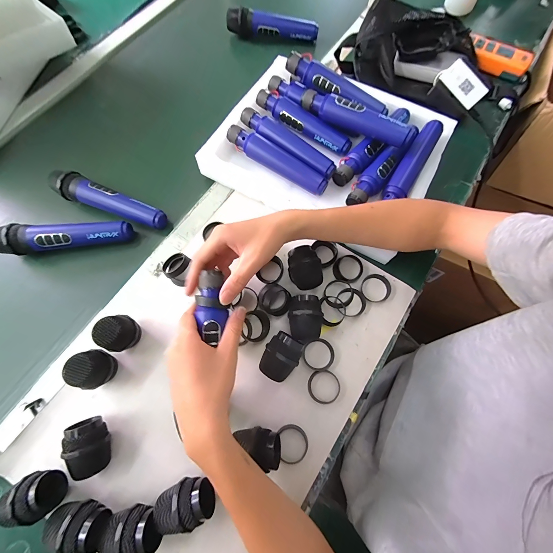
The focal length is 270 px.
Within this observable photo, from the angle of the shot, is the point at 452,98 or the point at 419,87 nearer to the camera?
the point at 452,98

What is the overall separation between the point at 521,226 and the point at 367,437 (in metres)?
0.385

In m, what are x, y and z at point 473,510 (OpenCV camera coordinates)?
(0.200, 0.238, 0.274)

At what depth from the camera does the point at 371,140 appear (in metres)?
0.440

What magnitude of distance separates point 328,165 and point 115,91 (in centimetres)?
49.4

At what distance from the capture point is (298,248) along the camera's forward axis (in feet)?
1.286

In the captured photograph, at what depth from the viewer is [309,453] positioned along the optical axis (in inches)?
13.77

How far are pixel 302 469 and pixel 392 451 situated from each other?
166 millimetres

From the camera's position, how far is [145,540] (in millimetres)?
289

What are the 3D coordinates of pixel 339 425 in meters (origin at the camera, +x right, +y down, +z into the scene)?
(0.085, 0.200, 0.360)

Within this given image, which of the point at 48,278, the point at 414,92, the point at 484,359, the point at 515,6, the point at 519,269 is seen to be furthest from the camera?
the point at 515,6

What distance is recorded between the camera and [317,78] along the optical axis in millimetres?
450

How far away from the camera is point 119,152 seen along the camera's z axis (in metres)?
0.560

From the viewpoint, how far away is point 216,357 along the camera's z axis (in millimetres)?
282

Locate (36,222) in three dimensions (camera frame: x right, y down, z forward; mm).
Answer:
(-434, -98, 487)

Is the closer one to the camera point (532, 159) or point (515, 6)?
point (532, 159)

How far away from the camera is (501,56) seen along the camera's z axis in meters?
0.541

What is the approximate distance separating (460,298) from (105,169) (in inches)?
36.10

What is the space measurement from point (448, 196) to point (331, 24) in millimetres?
802

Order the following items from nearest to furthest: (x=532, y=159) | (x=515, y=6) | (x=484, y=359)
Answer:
(x=484, y=359), (x=532, y=159), (x=515, y=6)

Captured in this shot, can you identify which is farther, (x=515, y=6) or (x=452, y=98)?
(x=515, y=6)

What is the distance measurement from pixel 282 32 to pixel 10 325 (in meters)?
0.774

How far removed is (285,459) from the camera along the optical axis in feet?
1.125
